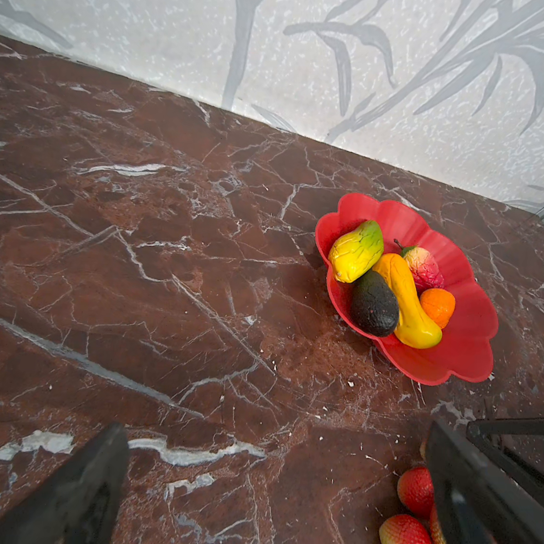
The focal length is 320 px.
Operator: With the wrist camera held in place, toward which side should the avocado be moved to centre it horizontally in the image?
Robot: left
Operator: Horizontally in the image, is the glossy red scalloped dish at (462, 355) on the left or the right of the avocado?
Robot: right
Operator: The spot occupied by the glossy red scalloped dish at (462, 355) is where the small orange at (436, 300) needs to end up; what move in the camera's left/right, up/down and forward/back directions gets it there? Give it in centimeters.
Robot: right by 1.8 cm, down by 5.7 cm, back by 2.4 cm
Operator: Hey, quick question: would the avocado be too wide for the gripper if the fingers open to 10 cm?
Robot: no
